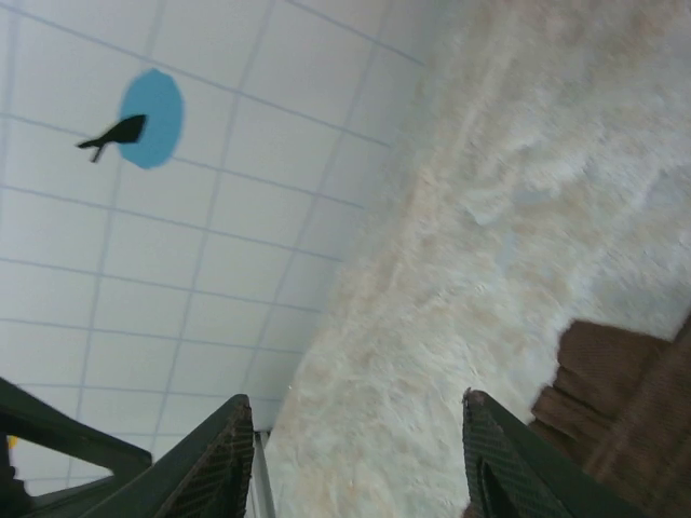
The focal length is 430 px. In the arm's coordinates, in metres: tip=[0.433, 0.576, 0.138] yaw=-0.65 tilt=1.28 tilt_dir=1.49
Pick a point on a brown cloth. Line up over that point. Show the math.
Brown cloth: at (615, 407)
Going straight down, the gripper lands at: (620, 433)
Offset right in the image ≈ 0.000 m
Offset up in the image ≈ 0.009 m
Image right, in the arm's axes = (cos(yaw), sin(yaw)) = (cos(-0.65), sin(-0.65)) = (0.796, -0.605)
Image up, in the arm's axes = (-sin(yaw), cos(yaw)) = (0.605, 0.796)
Move = offset right * image right + offset up * image up = 0.000 * (0.796, -0.605) + 0.009 * (0.605, 0.796) = (0.005, 0.007) m
New position = tip + move = (0.433, 0.576) + (0.005, 0.007) = (0.438, 0.583) m
Distance to move = sqrt(0.005^2 + 0.007^2) = 0.009 m
Lined up before the move (within 0.02 m)? 0.009 < 0.02, so yes
